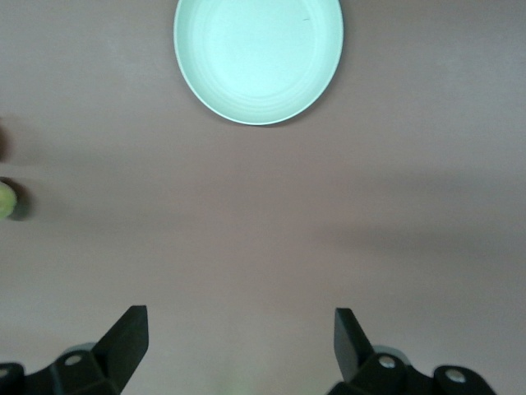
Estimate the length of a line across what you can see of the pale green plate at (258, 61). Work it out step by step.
Actual size ~ 21.9 cm
Edge pixels: (178, 62), (338, 62)
Size in pixels = 338 - 178 = 160 px
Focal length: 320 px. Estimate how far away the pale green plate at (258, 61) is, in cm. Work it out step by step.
Distance from the camera = focal length * actual size / size in pixels = 320 * 21.9 / 160 = 43.8 cm
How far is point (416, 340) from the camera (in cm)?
54.8
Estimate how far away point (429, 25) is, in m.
0.419
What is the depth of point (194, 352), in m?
0.605
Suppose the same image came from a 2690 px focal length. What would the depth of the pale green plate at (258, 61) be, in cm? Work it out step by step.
Distance from the camera = focal length * actual size / size in pixels = 2690 * 21.9 / 160 = 368.2 cm
